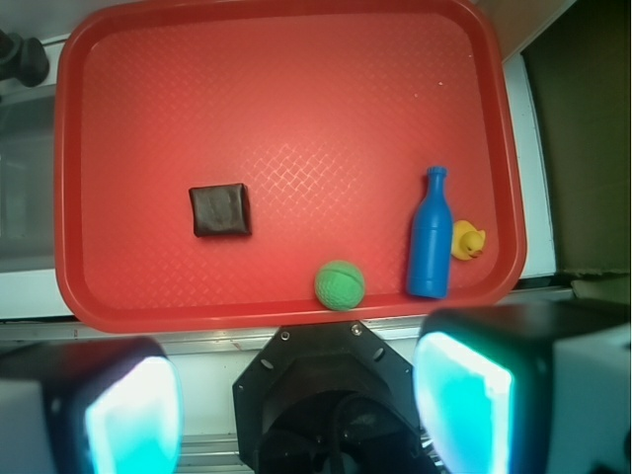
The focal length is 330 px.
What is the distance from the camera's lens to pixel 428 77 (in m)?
0.301

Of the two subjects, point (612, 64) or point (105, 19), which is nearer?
point (612, 64)

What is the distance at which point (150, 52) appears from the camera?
29.8 cm

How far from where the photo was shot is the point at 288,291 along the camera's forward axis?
0.951 ft

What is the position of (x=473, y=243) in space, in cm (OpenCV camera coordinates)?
(14.5, 0.1, 26.8)

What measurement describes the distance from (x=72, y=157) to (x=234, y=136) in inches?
5.89

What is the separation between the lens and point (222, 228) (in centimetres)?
27.3

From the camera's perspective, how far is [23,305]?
0.937ft

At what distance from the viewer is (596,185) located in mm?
252

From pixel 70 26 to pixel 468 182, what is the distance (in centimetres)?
41.9

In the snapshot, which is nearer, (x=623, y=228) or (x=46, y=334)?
(x=623, y=228)

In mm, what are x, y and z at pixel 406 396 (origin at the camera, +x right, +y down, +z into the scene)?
(88, 128, 264)

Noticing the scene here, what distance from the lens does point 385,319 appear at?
0.287m

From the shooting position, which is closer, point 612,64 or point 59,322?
point 612,64

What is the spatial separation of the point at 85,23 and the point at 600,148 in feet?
1.559

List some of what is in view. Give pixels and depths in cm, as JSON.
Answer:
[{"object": "green ball", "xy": [341, 284], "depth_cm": 25.4}, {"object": "blue bottle", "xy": [432, 237], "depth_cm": 26.5}, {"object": "red plastic tray", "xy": [276, 58], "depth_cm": 30.0}, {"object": "small black squarish block", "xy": [218, 209], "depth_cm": 27.2}]

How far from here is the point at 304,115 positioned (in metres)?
0.298

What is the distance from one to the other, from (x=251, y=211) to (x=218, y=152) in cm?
6.2
